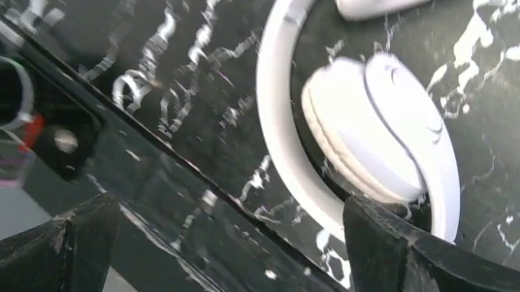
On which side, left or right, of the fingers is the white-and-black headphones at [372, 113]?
Right.

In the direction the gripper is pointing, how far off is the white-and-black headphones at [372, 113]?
About 2.7 in.

